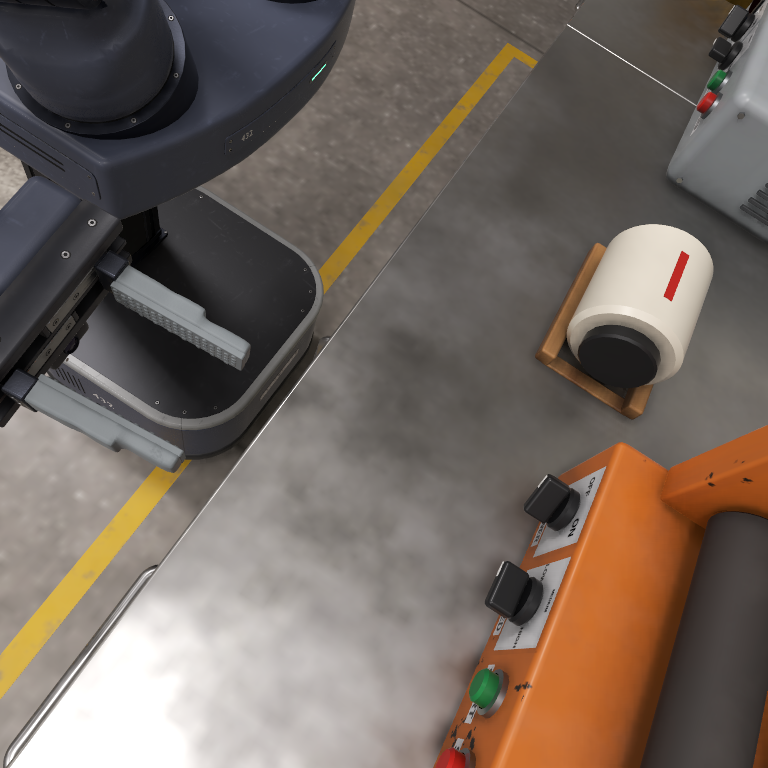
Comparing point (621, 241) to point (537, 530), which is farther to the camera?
point (621, 241)

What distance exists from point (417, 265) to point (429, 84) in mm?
1661

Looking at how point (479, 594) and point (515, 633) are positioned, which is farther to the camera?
point (479, 594)

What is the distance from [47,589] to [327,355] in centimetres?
94.8

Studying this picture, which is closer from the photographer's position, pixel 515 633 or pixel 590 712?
pixel 590 712

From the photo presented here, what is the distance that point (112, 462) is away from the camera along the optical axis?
1270 mm

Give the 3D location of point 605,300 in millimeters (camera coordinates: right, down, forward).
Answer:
(188, -71, 519)

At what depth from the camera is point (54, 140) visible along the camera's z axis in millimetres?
547

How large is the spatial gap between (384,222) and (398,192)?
0.408 feet

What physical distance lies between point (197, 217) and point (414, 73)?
43.59 inches

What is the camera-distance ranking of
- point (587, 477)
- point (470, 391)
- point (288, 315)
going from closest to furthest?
point (587, 477), point (470, 391), point (288, 315)

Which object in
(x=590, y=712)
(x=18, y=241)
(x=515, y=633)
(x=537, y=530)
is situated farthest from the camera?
(x=537, y=530)

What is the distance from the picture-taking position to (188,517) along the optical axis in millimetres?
1262

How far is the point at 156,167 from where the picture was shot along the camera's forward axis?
58.1 cm

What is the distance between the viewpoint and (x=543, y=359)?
568 mm

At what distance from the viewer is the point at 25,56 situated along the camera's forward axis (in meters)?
0.48

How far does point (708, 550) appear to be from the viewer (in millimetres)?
386

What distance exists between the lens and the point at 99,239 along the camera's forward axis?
0.973 ft

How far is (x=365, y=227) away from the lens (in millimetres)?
1689

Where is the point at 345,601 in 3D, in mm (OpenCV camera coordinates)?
(-28, 158, 443)

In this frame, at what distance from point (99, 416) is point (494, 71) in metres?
2.19

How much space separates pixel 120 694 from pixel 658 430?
490 mm

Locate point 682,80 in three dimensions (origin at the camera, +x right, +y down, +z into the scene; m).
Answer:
(0.404, -0.411, 0.828)
